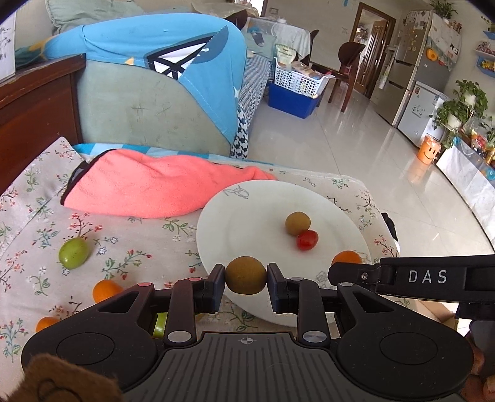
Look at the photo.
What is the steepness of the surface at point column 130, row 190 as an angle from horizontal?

approx. 14°

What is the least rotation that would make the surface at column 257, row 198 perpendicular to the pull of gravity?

approx. 15°

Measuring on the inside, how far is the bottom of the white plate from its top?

approx. 0.5 in

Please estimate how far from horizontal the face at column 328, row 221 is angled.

approx. 16°

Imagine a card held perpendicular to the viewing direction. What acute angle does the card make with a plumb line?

approx. 38°

